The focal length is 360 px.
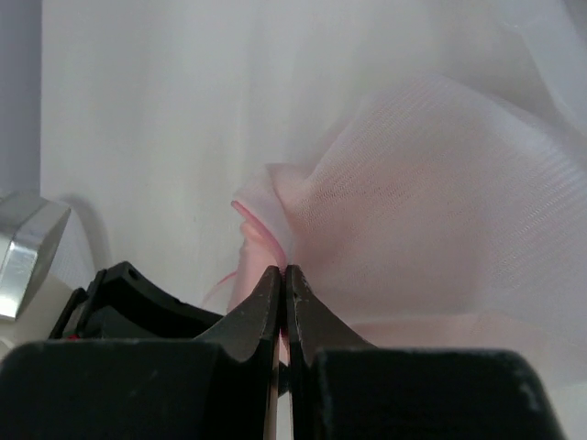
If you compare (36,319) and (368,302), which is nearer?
(36,319)

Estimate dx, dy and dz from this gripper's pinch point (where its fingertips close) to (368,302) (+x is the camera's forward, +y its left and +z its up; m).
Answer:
(0.078, -0.051, -0.030)

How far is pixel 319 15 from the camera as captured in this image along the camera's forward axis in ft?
0.88

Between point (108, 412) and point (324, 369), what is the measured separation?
0.75 inches

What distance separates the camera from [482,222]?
206 millimetres

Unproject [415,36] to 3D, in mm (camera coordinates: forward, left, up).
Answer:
(230, -79, 121)

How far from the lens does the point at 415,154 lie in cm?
21.6

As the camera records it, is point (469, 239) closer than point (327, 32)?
Yes

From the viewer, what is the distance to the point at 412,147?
217 millimetres

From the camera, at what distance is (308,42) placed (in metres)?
0.27

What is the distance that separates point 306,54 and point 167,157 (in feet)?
0.60

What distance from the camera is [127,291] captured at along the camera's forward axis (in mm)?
196

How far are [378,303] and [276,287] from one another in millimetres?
130

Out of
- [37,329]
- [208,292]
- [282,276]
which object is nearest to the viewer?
[282,276]

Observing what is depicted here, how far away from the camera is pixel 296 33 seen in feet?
0.92

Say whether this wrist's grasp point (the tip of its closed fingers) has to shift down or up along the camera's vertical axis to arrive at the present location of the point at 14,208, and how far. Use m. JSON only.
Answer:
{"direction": "up", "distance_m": 0.026}

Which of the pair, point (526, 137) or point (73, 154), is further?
point (73, 154)

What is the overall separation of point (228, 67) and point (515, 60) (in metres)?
0.22

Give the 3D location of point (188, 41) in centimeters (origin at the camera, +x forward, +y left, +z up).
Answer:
(34.8, 10.2, 17.7)

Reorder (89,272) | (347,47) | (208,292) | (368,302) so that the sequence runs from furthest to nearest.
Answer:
(89,272)
(208,292)
(347,47)
(368,302)

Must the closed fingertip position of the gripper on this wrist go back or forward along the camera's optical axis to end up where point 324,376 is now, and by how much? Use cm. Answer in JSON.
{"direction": "back", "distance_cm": 11.6}

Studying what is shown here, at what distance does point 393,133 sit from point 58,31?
0.52 m

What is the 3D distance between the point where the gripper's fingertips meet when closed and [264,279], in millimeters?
26

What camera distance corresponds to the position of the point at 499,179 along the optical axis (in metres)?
0.20

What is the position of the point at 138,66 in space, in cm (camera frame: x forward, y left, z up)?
(39.4, 17.1, 17.3)

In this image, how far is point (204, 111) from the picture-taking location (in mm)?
340

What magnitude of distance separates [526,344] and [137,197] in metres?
0.38
